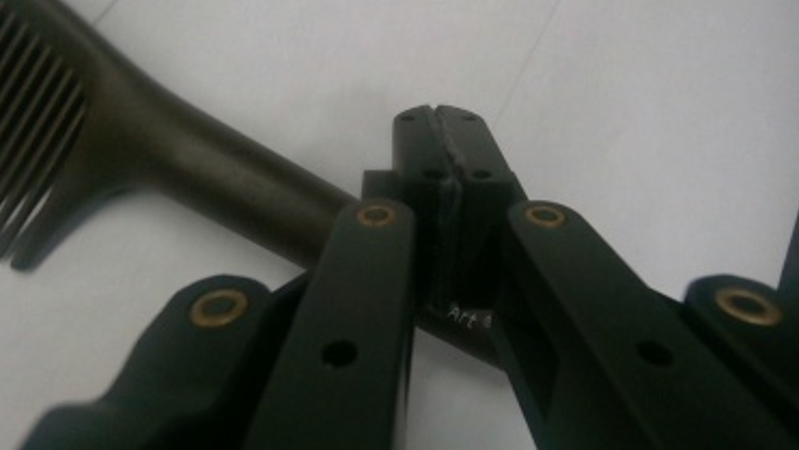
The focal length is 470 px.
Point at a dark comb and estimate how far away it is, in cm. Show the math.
Pixel: (108, 136)
Endpoints: (13, 266), (146, 75)
Size in pixels = √((146 - 13)² + (266 - 75)²) = 233 px
Actual size ≈ 4.6 cm
Distance = focal length · actual size / size in pixels = 470 · 4.6 / 233 = 9.3 cm
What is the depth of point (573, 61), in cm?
14.0
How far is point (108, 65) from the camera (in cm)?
9.3
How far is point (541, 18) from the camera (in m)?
0.14
